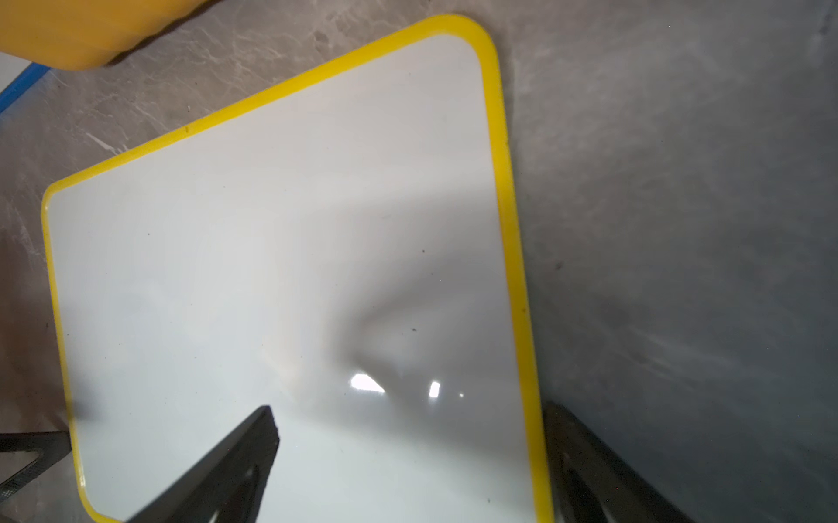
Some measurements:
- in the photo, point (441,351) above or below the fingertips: above
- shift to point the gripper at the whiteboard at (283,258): left 0.057 meters, then up 0.029 meters
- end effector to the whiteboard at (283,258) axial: 0.053 meters
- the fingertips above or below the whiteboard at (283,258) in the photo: below
